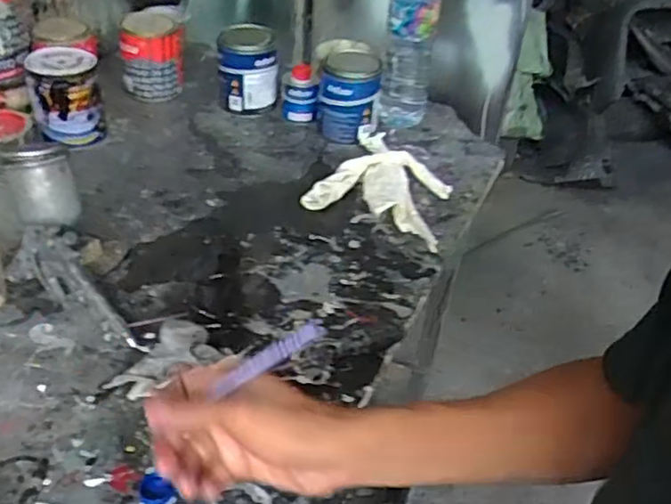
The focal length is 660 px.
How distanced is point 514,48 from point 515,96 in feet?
1.291

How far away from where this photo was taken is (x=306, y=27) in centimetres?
217.4

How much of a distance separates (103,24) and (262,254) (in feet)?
2.637

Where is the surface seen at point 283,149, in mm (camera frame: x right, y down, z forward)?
(-91, -180, 1148)

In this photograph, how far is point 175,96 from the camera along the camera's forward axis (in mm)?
1246

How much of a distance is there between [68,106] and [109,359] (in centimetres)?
48.3

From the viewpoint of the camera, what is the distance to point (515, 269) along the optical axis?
2.401 meters

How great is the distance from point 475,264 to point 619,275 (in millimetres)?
515

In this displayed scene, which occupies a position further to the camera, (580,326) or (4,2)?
(580,326)

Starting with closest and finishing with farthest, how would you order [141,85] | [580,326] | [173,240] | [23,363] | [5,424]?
[5,424], [23,363], [173,240], [141,85], [580,326]

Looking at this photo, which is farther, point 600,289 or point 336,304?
point 600,289

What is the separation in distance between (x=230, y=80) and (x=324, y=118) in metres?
0.185

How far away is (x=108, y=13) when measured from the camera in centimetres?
140.6

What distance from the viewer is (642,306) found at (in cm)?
229.0

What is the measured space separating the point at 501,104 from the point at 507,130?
280 mm

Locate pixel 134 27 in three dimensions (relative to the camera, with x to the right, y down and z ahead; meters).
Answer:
(-0.362, -0.406, 1.185)

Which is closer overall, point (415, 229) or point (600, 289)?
point (415, 229)

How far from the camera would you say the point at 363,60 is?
1132 mm

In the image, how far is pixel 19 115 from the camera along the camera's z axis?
102.5 centimetres

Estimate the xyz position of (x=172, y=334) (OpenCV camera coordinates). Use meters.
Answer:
(-0.181, 0.091, 0.727)

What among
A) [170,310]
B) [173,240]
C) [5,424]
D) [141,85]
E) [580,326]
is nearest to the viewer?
[5,424]

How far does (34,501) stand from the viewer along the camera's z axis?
1.957ft

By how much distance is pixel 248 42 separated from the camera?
115.9 cm
